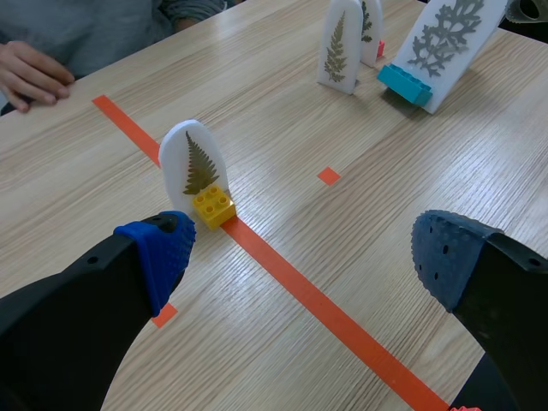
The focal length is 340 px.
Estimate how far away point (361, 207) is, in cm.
34.7
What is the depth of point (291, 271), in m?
0.310
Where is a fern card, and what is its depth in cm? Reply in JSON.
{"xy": [341, 38], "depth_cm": 40.7}
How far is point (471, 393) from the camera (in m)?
0.247
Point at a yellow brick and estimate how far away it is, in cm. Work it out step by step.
Position in the image: (214, 205)
Endpoints: (203, 190), (224, 221)
Size in pixels = √((224 - 203)² + (221 - 190)²) = 37 px
Physical size ≈ 3.8 cm
Depth = focal length · physical size / size in pixels = 340 · 3.8 / 37 = 34.9 cm
